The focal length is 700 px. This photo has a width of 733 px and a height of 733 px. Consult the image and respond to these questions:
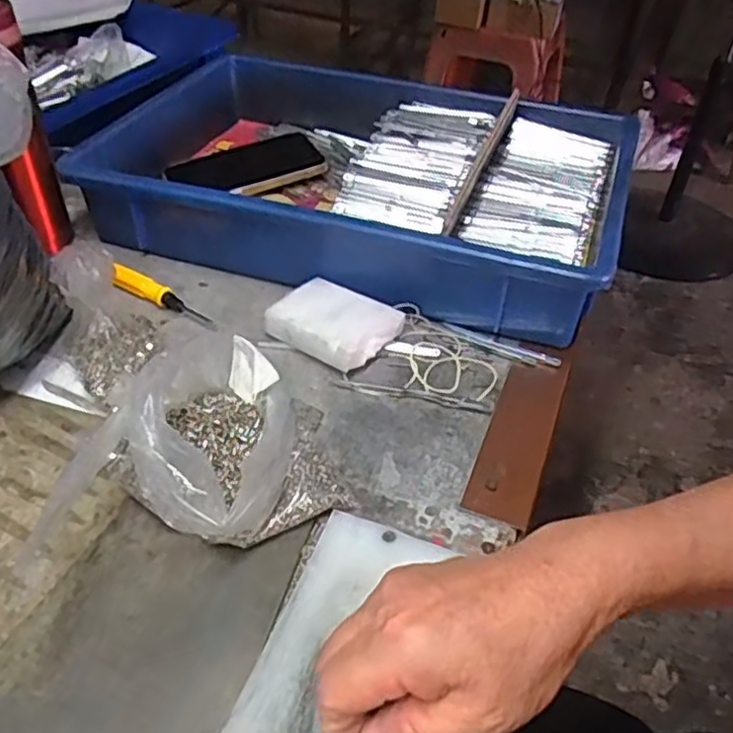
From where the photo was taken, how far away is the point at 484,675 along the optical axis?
239mm

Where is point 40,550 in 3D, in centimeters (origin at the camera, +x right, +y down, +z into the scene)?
(-17.3, 9.8, 36.9)

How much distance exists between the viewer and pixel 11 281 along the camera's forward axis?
0.401 m

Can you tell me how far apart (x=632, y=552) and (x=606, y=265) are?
0.769 feet

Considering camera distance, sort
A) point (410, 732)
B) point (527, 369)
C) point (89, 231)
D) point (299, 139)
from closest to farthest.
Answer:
point (410, 732)
point (527, 369)
point (89, 231)
point (299, 139)

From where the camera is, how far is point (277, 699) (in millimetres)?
310

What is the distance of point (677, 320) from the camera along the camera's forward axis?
5.028 ft

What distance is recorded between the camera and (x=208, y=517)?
0.343 meters

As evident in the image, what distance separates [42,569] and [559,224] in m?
0.415

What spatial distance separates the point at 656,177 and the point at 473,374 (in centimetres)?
167.7

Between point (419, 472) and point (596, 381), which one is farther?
point (596, 381)

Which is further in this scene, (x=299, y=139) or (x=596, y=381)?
(x=596, y=381)

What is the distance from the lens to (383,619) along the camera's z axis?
25.0cm

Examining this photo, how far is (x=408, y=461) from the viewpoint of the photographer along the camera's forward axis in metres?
0.425

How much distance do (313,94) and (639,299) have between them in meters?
1.093

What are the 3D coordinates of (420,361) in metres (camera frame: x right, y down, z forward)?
(0.038, -0.004, 0.490)

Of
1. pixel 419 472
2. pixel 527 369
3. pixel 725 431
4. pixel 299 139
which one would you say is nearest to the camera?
pixel 419 472

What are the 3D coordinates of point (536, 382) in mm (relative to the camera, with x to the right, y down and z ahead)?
(117, 11, 477)

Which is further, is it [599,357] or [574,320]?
[599,357]

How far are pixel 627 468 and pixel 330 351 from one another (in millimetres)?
912

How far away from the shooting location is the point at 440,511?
398 mm

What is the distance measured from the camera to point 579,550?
10.55 inches

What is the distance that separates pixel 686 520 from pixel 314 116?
1.948 ft
